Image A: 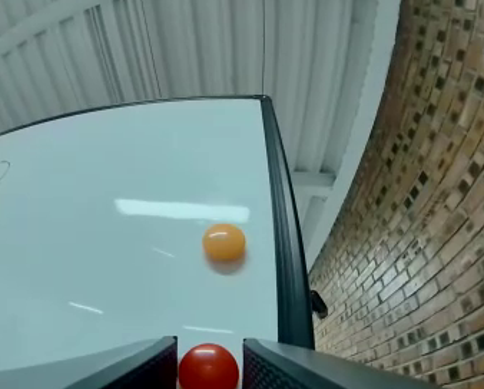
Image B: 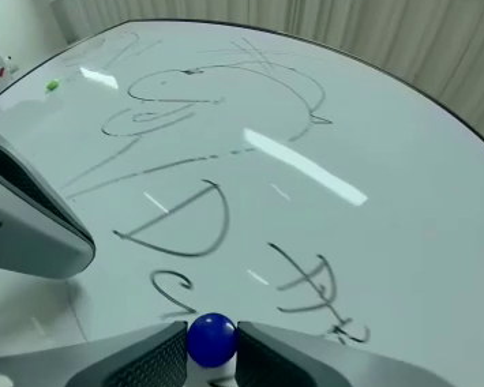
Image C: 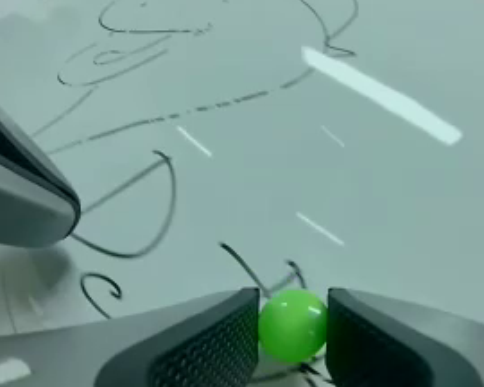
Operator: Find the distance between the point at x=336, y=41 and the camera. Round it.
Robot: 18 centimeters.
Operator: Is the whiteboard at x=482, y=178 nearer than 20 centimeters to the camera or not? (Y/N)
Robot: Y.
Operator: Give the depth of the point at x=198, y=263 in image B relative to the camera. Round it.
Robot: 13 centimeters.
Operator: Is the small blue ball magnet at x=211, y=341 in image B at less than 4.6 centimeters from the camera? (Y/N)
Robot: N.
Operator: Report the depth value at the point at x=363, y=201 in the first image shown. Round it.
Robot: 124 centimeters.
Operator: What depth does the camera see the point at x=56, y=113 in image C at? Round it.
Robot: 20 centimeters.
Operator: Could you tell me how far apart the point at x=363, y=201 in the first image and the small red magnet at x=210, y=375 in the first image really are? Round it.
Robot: 138 centimeters.
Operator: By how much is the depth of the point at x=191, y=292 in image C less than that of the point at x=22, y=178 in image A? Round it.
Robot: 6 centimeters.
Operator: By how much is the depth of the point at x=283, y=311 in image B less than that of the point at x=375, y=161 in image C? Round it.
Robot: 3 centimeters.
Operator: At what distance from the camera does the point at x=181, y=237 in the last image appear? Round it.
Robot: 15 centimeters.
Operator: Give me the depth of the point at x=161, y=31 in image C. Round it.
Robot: 22 centimeters.
